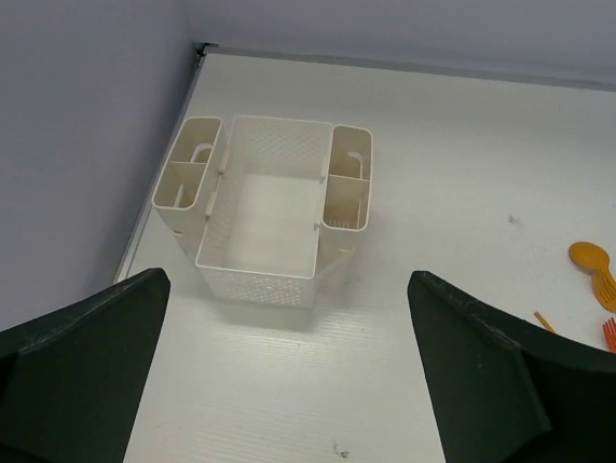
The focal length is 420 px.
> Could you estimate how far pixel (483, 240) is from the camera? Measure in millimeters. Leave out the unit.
535
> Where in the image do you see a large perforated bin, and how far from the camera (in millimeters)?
(255, 284), 437 millimetres
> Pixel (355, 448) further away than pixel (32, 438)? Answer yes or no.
yes
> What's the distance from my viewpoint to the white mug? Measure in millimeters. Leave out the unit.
not in this picture
